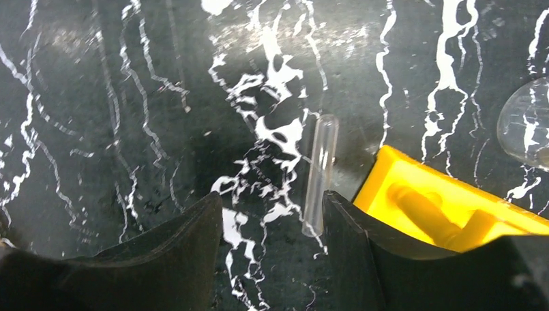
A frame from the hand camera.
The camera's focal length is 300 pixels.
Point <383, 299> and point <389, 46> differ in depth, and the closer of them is point <383, 299>.
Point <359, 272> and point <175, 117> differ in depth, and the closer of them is point <359, 272>.
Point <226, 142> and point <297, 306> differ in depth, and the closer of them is point <226, 142>.
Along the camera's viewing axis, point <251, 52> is 6.5 in out.
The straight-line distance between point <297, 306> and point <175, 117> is 6.2 in.
